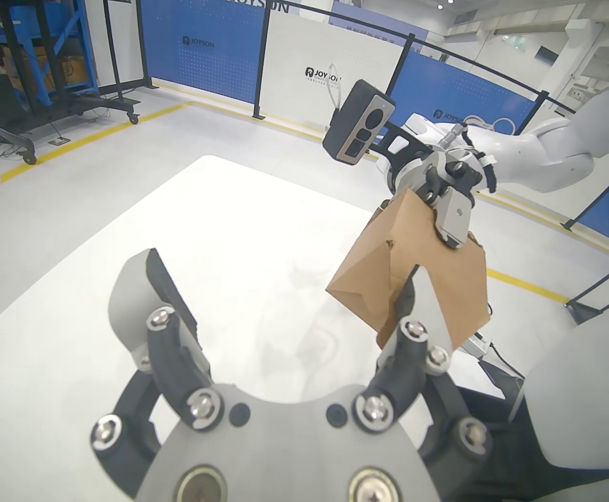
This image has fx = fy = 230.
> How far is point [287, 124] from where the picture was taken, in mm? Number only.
2841
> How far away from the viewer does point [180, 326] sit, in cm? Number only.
7.7
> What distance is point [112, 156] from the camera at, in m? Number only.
1.604
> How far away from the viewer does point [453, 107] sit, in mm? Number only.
2257
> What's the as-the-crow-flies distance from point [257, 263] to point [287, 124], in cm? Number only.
293.7
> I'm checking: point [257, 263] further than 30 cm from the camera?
yes
